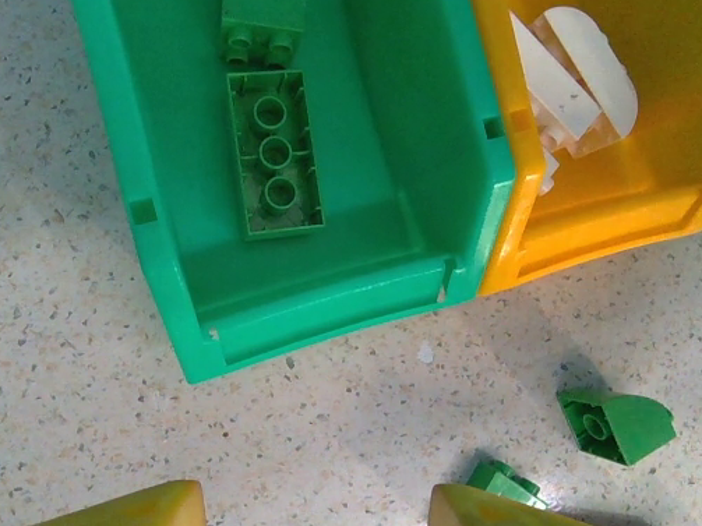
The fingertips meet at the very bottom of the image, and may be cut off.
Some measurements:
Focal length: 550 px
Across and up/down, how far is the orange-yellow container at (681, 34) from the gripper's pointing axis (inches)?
6.0 in to the right, 2.9 in up
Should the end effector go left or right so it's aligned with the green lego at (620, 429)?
Right
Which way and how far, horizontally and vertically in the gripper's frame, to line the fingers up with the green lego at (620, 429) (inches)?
5.2 in to the right, 3.1 in down
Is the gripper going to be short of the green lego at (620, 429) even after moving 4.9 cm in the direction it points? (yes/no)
Yes
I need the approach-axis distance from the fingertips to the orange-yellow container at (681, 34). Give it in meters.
Approximately 0.190 m
